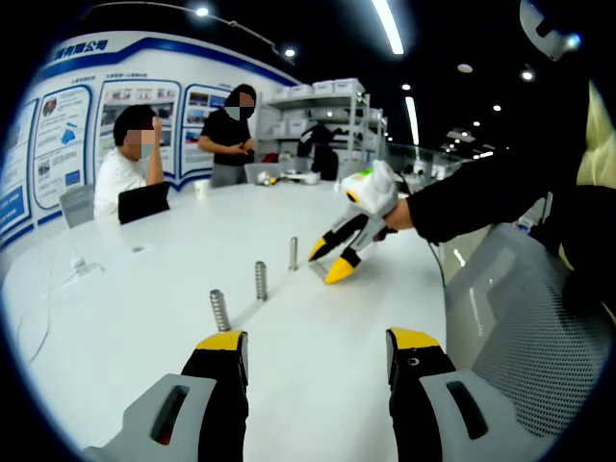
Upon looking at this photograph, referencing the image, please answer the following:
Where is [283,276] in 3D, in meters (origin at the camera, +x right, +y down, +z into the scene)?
(-0.050, 0.067, 0.332)

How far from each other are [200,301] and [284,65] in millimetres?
3786

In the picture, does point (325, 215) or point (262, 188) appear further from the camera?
point (262, 188)

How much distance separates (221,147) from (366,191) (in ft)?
4.395

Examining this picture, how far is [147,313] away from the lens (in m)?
0.198

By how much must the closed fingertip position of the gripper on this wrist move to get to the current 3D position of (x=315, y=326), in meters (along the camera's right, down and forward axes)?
(-0.001, 0.052, 0.117)

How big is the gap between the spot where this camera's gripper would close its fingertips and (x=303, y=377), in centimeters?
9.3

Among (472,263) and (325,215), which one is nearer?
(472,263)

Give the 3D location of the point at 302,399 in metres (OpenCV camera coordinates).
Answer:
(-0.010, 0.147, 0.140)

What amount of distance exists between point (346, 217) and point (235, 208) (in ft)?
1.670

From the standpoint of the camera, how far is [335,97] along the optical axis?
6.937 feet

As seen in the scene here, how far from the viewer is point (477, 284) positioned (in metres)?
0.245

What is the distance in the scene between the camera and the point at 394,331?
95mm

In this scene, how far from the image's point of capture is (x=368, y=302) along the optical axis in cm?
28.1

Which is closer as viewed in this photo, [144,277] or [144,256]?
[144,277]

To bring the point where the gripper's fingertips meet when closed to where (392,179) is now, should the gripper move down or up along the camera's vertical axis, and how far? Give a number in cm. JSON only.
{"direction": "up", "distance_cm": 14.1}

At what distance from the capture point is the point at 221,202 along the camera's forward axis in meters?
0.799

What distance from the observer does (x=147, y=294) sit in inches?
9.14

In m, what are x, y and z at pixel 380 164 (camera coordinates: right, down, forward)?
(0.098, -0.105, 0.272)

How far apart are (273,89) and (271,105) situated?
0.362 m

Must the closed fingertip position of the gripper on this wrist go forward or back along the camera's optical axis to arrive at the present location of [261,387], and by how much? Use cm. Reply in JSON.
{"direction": "forward", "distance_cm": 3.2}

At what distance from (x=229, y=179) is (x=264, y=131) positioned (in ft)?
5.765

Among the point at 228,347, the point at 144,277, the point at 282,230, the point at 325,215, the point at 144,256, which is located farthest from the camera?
the point at 325,215

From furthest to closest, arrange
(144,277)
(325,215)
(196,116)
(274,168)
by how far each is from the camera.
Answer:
(196,116) > (274,168) > (325,215) > (144,277)

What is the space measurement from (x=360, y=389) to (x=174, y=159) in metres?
2.423

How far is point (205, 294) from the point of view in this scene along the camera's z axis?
264 mm

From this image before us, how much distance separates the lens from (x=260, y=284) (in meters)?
0.259
